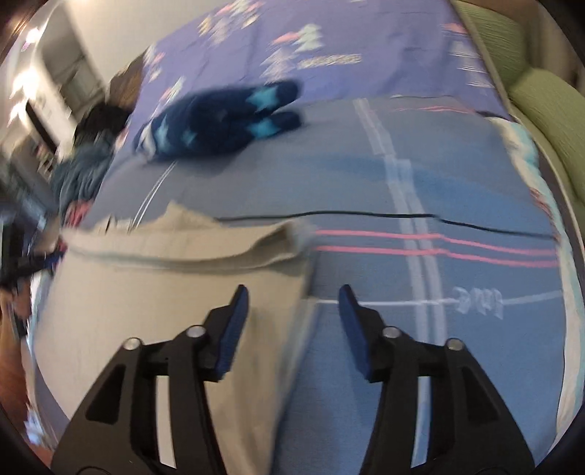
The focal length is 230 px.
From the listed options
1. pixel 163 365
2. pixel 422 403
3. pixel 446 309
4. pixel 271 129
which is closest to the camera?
pixel 163 365

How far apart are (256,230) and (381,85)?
1.769 feet

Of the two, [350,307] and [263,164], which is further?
[263,164]

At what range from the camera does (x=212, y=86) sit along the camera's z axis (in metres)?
0.610

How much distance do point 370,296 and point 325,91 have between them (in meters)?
0.535

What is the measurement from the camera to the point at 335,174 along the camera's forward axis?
0.202 m

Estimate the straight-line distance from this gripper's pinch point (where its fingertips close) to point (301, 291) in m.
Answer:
0.011

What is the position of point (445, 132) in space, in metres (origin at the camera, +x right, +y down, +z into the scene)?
(0.220, -0.144, 0.246)

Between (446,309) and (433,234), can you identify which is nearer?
(446,309)

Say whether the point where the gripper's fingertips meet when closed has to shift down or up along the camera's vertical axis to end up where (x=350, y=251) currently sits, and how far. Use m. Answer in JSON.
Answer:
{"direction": "up", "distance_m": 0.023}

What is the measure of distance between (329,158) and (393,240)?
0.357 ft

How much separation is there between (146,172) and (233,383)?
397 millimetres

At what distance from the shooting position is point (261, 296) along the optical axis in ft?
0.459

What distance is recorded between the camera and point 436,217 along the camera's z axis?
0.161m

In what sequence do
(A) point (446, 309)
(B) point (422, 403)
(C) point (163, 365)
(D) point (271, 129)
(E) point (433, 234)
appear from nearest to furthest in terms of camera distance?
(C) point (163, 365) < (B) point (422, 403) < (A) point (446, 309) < (E) point (433, 234) < (D) point (271, 129)

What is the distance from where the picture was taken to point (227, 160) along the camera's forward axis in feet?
0.863

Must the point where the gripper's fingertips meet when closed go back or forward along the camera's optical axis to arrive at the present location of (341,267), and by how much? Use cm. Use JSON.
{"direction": "forward", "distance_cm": 2.0}

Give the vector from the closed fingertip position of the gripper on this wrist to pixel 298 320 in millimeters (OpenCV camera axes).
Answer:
(2, 18, 1)

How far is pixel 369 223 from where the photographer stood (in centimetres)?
16.6

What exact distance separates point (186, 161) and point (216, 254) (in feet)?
0.715

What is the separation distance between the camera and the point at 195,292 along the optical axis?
0.489ft

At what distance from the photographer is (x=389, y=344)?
70 millimetres

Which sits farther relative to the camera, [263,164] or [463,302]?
[263,164]

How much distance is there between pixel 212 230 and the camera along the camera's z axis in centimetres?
17.0

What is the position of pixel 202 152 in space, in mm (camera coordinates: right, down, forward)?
(-117, -102, 261)

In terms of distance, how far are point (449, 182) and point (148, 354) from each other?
0.846 feet

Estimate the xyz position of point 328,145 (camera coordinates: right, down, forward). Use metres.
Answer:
(0.039, -0.097, 0.237)
